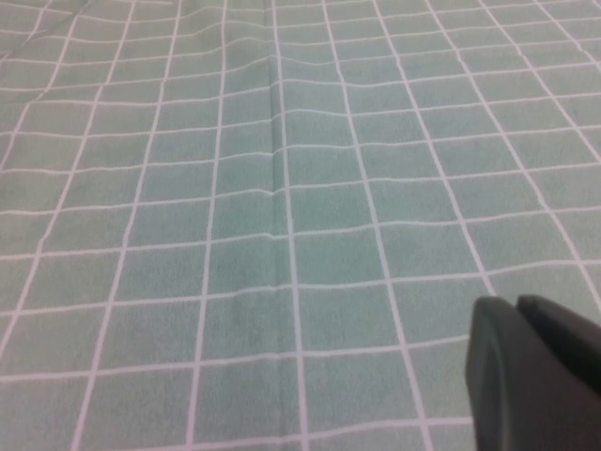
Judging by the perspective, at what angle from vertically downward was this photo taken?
47 degrees.

